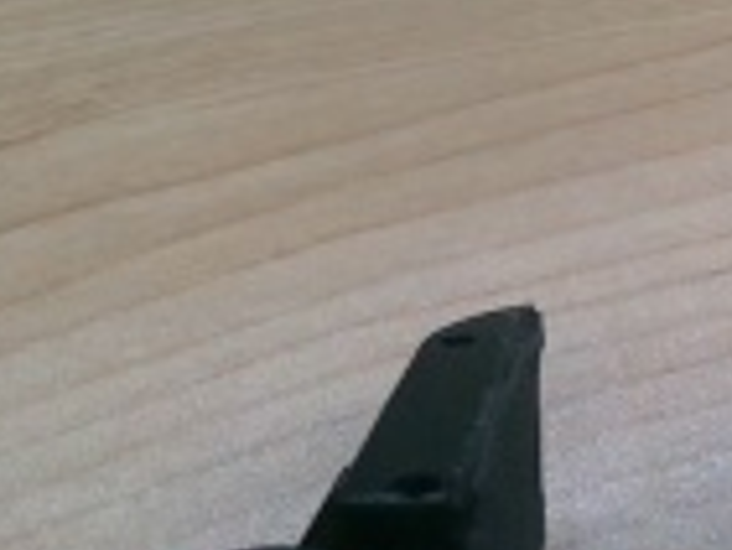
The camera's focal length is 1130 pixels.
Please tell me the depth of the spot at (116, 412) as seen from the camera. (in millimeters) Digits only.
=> 131
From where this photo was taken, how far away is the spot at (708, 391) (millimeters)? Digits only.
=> 121
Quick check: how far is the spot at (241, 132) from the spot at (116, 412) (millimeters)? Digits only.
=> 41
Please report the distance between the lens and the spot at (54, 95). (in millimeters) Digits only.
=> 161
